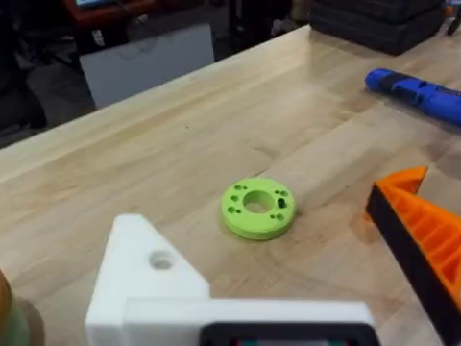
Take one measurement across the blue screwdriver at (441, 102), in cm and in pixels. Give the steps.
Physical span ≈ 4.8 cm
Edge pixels: (436, 118), (446, 87)
Apparent span = √((446 − 436)² + (118 − 87)²) = 33 px
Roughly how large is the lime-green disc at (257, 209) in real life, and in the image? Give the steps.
Physical span ≈ 8.7 cm
Edge pixels: (221, 209), (295, 209)
Apparent span = 295 − 221 = 74 px
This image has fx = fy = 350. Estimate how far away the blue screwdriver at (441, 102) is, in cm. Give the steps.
Distance from the camera = focal length × physical span / apparent span = 350 × 4.8 / 33 = 50.9 cm
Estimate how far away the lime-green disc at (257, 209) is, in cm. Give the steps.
Distance from the camera = focal length × physical span / apparent span = 350 × 8.7 / 74 = 41.1 cm
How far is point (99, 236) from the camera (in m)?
0.43
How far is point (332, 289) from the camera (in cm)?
35.5
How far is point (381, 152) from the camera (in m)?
0.50
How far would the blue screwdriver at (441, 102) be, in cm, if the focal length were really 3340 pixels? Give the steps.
Distance from the camera = focal length × physical span / apparent span = 3340 × 4.8 / 33 = 485.8 cm
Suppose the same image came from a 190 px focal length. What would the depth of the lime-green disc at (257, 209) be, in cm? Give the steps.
Distance from the camera = focal length × physical span / apparent span = 190 × 8.7 / 74 = 22.3 cm
